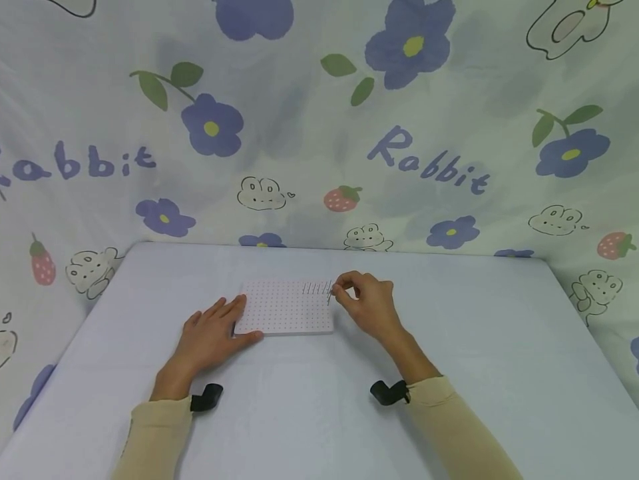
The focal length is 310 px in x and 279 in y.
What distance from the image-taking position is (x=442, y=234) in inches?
27.55

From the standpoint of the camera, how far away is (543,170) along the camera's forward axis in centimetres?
54.0

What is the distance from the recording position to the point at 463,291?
2.257 feet

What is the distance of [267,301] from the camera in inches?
24.64

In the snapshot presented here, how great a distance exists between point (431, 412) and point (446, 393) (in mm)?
34

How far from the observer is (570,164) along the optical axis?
0.516 metres

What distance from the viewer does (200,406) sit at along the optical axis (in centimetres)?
48.3

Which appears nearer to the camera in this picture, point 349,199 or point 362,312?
point 362,312

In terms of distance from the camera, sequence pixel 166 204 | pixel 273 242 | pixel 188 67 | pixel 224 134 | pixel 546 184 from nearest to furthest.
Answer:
pixel 188 67 → pixel 224 134 → pixel 546 184 → pixel 166 204 → pixel 273 242

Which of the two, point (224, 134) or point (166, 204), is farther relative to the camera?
point (166, 204)

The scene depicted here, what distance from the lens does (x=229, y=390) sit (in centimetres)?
52.4

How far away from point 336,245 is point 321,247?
0.121 feet

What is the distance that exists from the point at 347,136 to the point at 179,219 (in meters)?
0.402

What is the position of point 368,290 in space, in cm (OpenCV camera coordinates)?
(7.8, 8.8, 48.2)

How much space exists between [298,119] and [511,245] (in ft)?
1.956

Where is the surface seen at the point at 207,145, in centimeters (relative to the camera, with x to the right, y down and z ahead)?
(-17.6, -16.6, 51.8)

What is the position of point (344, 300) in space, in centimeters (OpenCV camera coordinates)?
(4.1, 10.7, 49.3)

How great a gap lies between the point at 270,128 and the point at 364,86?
0.164 meters

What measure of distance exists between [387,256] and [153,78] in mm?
582

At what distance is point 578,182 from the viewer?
0.536 m

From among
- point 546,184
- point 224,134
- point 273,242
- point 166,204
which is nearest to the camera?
point 224,134

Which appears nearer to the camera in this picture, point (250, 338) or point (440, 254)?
point (250, 338)

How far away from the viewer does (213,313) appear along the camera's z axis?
589 mm
